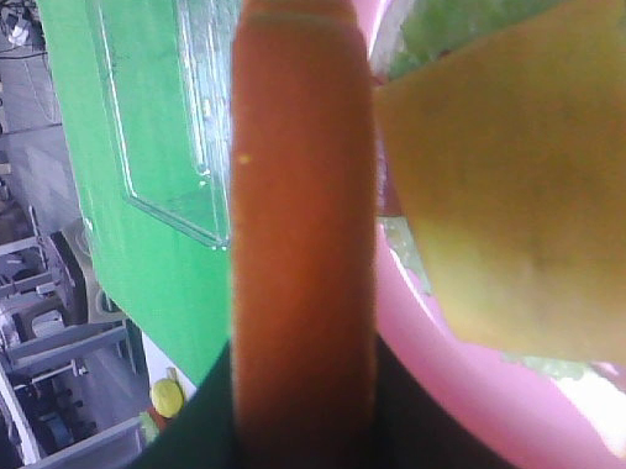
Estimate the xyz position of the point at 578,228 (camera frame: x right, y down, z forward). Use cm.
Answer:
(6.3, -0.1, 15.1)

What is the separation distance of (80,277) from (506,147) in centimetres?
200.4

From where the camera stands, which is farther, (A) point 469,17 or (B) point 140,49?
(B) point 140,49

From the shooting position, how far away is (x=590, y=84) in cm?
14.2

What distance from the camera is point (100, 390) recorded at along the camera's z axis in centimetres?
416.6

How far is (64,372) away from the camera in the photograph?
4.747 metres

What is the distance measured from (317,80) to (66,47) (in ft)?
1.881

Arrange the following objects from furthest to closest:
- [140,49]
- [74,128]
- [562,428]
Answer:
[74,128] > [140,49] > [562,428]

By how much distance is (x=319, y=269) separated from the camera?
7.5cm

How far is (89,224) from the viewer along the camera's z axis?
0.670 m

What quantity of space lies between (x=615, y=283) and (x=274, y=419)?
0.333 feet

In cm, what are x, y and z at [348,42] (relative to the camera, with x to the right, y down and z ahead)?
(0.4, -2.4, 7.6)

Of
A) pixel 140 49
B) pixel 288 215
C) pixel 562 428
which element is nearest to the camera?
pixel 288 215

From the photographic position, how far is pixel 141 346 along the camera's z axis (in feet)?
10.086

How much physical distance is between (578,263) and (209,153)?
0.875 ft

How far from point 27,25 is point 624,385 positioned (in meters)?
3.334

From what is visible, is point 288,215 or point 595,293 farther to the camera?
point 595,293

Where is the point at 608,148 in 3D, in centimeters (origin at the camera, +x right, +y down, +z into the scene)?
(6.6, -1.9, 14.1)

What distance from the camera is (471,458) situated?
2.99 inches

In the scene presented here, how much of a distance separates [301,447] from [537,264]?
0.105 m

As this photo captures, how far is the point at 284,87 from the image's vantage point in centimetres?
7.3

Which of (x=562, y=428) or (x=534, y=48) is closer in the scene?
(x=534, y=48)

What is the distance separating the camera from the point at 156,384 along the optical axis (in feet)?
4.359
